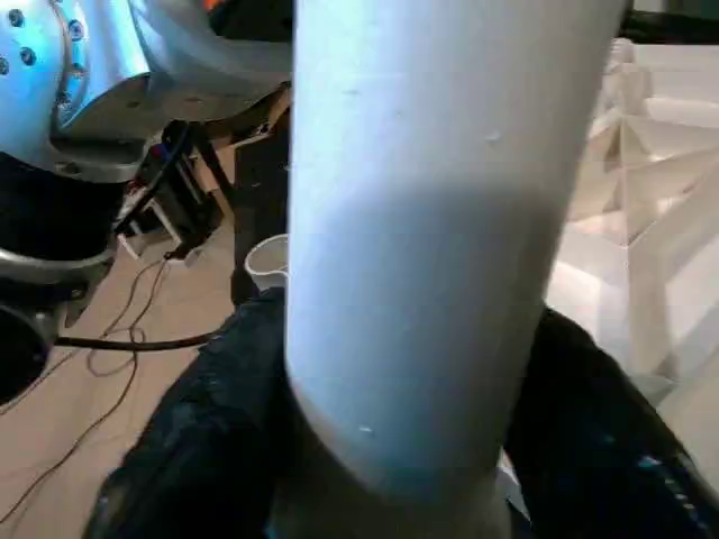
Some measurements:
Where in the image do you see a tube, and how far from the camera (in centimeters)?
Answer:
<438, 224>, 5.3 centimetres
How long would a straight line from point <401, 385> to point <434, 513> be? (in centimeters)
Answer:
2.8 centimetres
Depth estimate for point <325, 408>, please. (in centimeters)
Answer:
6.7 centimetres
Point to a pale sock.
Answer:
Not found
